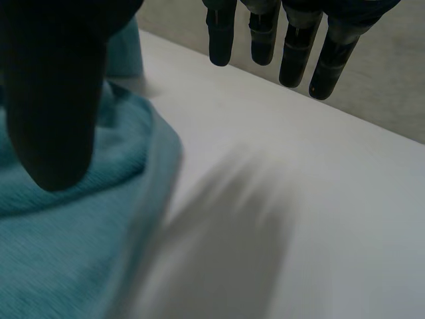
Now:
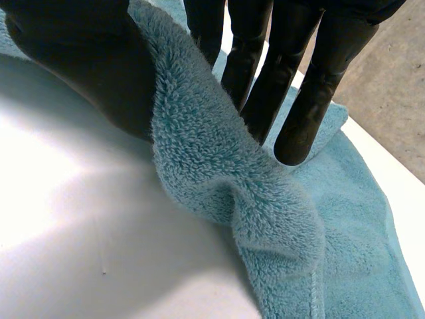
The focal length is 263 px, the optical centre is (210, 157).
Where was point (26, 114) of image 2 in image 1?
out of view
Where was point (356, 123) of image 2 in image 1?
[261, 78]
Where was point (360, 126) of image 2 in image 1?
[266, 79]
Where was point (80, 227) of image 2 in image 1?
out of view
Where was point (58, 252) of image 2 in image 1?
out of view
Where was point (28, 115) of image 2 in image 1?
out of view
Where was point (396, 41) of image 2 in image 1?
out of view
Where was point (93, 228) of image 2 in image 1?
out of view
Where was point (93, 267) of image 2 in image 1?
out of view
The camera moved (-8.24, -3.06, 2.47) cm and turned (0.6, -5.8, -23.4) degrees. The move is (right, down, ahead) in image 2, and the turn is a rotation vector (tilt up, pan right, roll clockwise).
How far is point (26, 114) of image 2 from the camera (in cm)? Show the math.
Match in image 1: out of view, so can't triangulate
Depth by eye ≈ 15.7 cm
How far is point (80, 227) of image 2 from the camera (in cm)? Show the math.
Match in image 1: out of view, so can't triangulate
Depth by eye ≈ 13.5 cm
